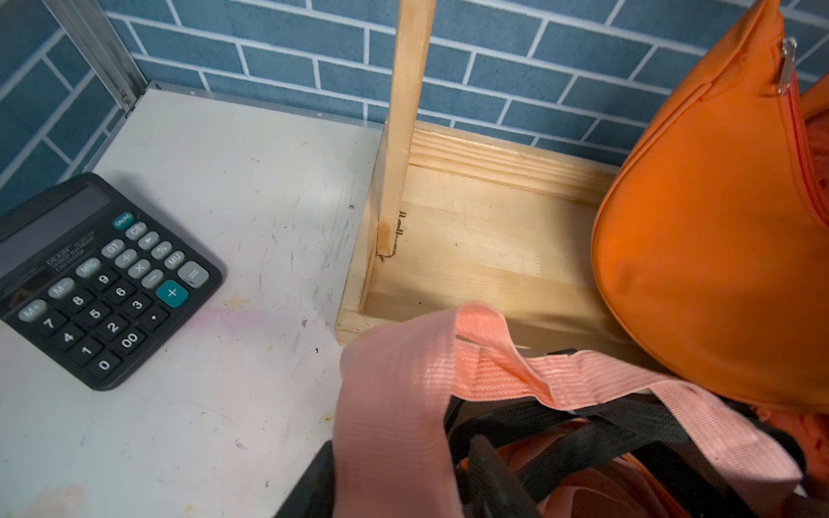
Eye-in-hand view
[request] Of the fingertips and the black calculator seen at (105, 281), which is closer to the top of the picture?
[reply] the black calculator seen at (105, 281)
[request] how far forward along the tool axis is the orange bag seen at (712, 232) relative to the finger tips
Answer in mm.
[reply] 153
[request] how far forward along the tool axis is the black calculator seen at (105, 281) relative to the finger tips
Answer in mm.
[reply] 147
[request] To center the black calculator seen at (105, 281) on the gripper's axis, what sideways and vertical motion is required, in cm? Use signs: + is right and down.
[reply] -24.3, 2.1
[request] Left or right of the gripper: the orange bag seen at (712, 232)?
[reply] right
